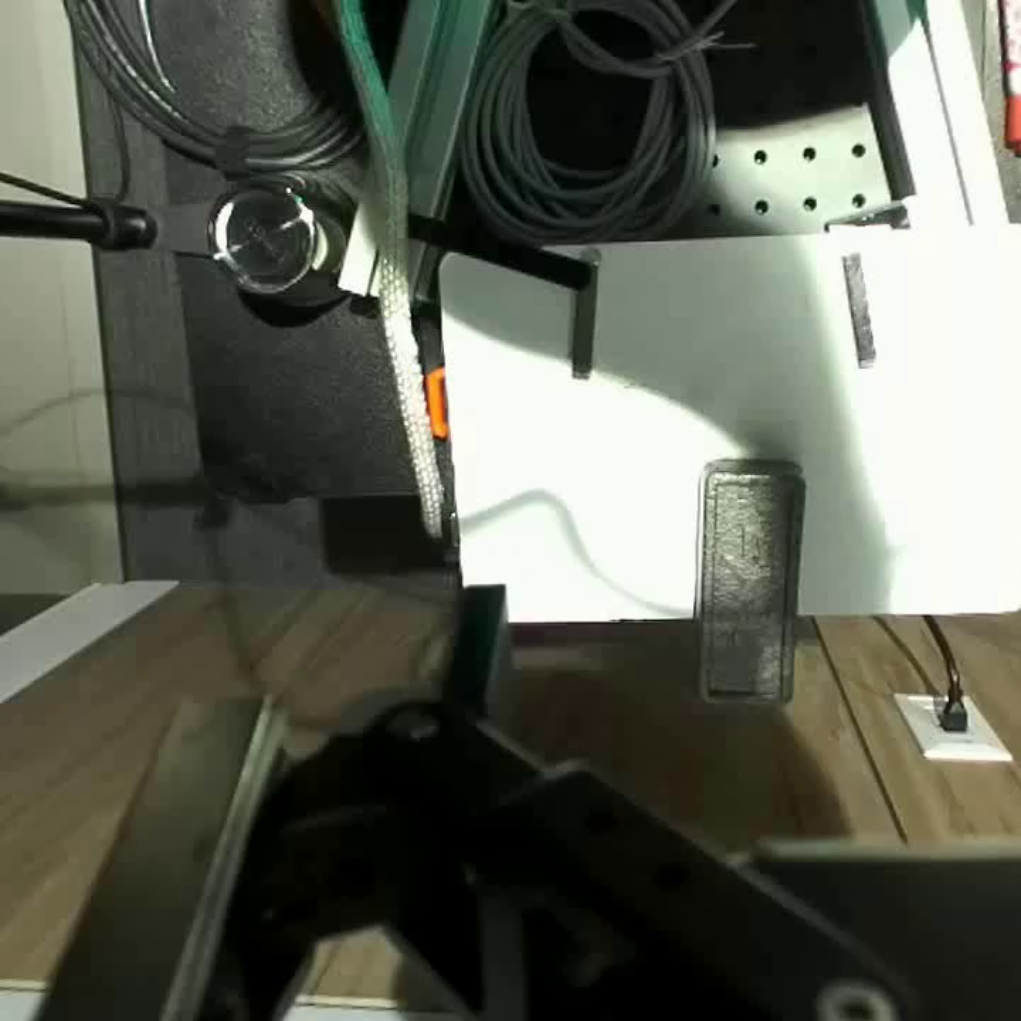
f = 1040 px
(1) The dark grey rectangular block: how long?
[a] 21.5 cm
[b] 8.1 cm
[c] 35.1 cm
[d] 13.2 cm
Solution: [d] 13.2 cm
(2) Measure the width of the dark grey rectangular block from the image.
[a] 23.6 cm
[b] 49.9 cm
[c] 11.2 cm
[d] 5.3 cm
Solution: [d] 5.3 cm
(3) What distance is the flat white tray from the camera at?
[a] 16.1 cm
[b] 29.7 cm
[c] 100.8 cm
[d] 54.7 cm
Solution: [d] 54.7 cm
